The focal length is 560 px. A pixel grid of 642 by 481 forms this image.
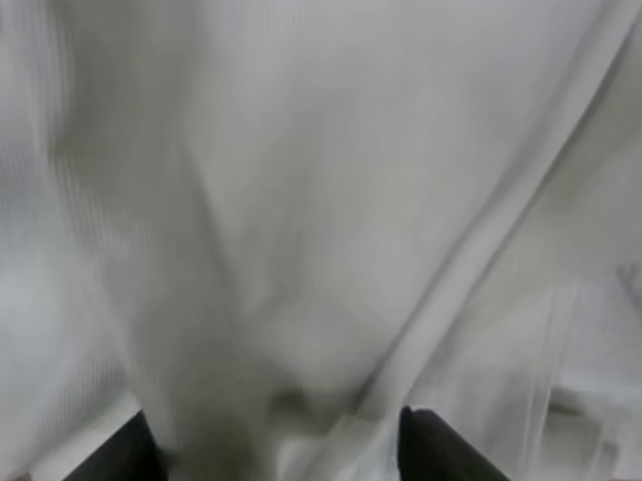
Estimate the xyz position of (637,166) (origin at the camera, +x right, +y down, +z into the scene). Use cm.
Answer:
(6.1, -1.4, 10.9)

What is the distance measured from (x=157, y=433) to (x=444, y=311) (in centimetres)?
5.6

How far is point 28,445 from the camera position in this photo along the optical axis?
106 millimetres

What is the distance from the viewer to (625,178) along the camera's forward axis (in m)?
0.110

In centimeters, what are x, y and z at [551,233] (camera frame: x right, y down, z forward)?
(4.4, -0.1, 10.9)

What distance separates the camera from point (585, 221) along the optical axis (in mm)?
110

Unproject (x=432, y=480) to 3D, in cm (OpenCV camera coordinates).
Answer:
(1.5, 3.3, 7.8)

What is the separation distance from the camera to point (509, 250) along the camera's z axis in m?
0.108

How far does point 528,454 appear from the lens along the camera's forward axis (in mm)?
122

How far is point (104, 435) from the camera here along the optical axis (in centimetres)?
10.9

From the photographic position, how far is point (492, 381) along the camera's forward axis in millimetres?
117

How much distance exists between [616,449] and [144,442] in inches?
4.12

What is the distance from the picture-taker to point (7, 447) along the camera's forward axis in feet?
0.349

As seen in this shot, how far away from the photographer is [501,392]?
118 millimetres
